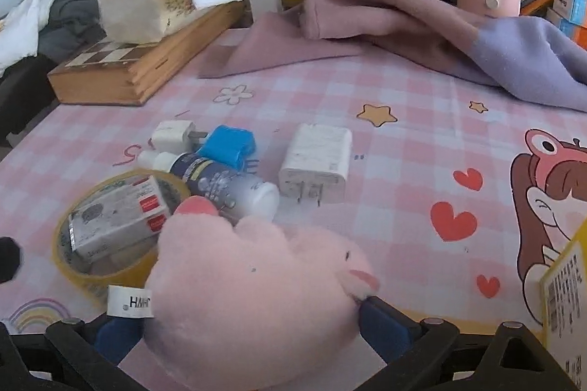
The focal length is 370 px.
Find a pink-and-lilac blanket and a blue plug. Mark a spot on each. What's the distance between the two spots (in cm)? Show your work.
Pink-and-lilac blanket: pixel (432, 32), depth: about 31.4 cm
Blue plug: pixel (228, 145), depth: about 26.2 cm
Difference across the image: about 25.3 cm
Depth difference = 31.4 - 26.2 = 5.2 cm
Straight-line distance = sqrt(difference across the image^2 + depth difference^2) = sqrt(25.3^2 + 5.2^2) = 25.8 cm
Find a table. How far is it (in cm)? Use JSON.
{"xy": [399, 124], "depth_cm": 28.6}
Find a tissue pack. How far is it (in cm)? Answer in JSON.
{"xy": [146, 8], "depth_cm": 32.5}
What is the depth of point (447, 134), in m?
0.27
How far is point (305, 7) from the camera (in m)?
0.33
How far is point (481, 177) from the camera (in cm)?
23.5
